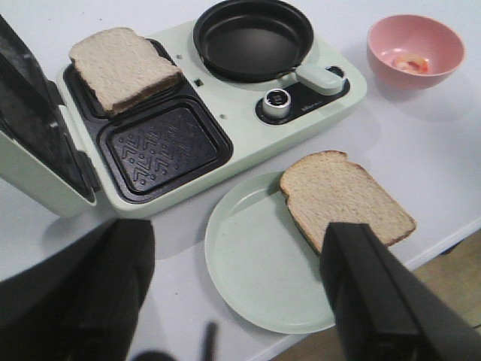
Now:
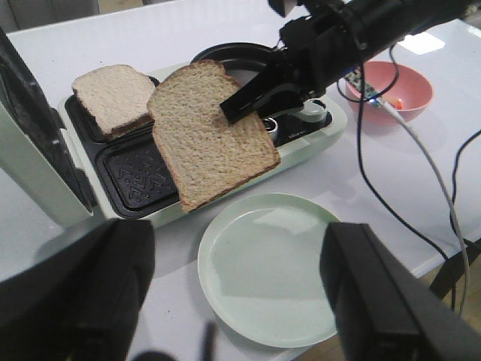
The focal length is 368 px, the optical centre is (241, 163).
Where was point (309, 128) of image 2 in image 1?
[324, 99]
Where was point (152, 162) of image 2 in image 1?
[157, 139]
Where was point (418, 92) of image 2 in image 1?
[448, 52]
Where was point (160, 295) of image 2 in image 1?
[168, 277]
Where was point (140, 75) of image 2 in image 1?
[142, 40]
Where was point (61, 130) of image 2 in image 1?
[59, 107]
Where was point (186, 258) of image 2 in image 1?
[194, 239]
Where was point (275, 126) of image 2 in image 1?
[287, 99]
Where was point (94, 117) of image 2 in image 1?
[94, 91]
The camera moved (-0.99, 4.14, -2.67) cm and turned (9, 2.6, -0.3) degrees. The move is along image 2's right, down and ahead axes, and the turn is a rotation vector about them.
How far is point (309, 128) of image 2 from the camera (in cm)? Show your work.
Match in image 1: (324, 99)
Lens distortion: small
Corrected for the turn = (324, 99) rotated by (-9, -2.6, 0.3) degrees = (306, 158)
Parallax in y = 158 − 128 = 30 px
Pixels from centre = 158 − 163 = -5 px
Depth = (focal length × move down − pixels from centre × move ahead) / parallax = (368 × 4.14 − (-5) × (-2.67)) / 30 = (1523.52 − 13.35) / 30 = 1510.17 / 30 = 50.3 cm
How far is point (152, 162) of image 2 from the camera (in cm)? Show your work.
Match in image 1: (157, 139)
Lens distortion: small
Corrected for the turn = (157, 139) rotated by (-9, -2.6, 0.3) degrees = (139, 197)
Parallax in y = 197 − 162 = 35 px
Pixels from centre = 197 − 163 = 34 px
Depth = (focal length × move down − pixels from centre × move ahead) / parallax = (368 × 4.14 − 34 × (-2.67)) / 35 = (1523.52 − (-90.78)) / 35 = 1614.3 / 35 = 46.1 cm
